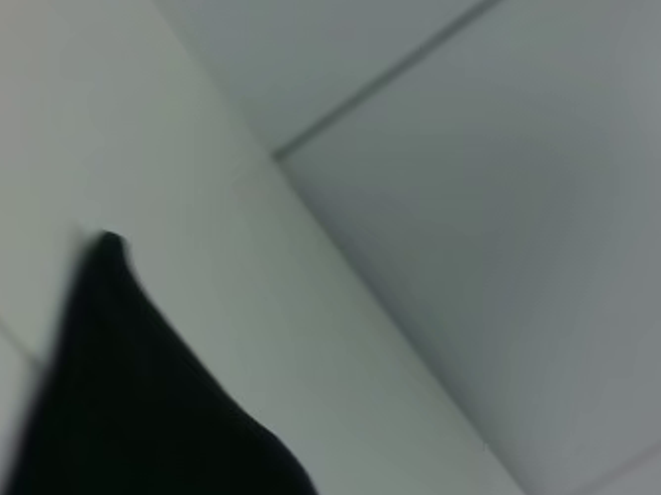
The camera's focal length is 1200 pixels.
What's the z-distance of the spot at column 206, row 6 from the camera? 864 millimeters
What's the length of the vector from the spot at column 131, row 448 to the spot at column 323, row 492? 178 millimeters
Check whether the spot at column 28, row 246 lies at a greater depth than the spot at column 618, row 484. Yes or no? no
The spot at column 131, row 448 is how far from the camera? 343 millimeters
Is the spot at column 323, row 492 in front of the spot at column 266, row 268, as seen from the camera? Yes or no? yes
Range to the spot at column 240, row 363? 509 millimeters
